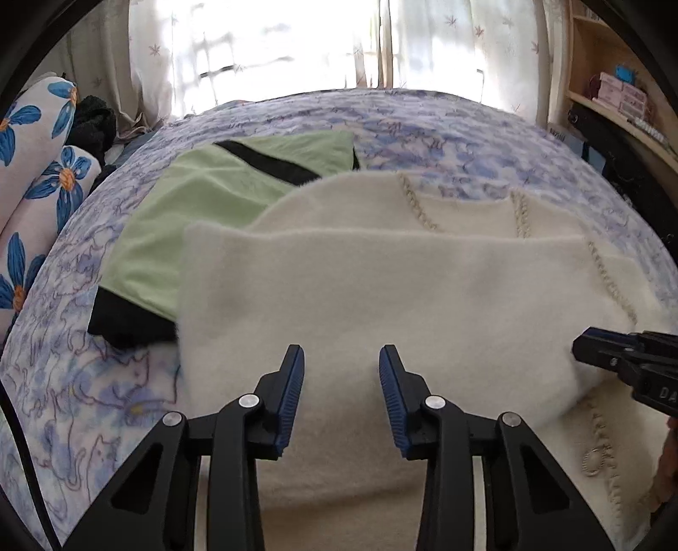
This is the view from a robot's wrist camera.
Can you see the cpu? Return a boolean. false
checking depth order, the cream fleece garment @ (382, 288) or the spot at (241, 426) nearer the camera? spot at (241, 426)
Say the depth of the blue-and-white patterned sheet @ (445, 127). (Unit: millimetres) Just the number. 472
